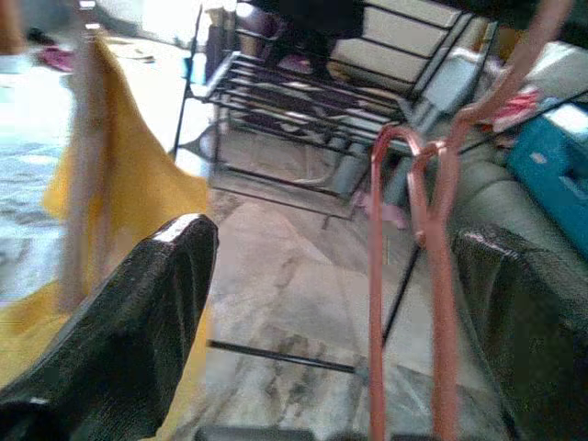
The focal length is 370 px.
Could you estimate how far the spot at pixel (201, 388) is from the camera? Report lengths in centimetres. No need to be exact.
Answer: Around 84 centimetres.
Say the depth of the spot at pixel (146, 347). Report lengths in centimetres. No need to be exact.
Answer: Depth: 6 centimetres.
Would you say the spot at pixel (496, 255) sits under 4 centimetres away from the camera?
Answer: No
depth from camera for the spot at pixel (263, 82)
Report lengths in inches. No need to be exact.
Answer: That's 45 inches.
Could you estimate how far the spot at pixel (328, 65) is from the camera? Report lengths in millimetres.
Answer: Close to 1076 millimetres.
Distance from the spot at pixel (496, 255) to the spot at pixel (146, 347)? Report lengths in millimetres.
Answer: ~73 millimetres
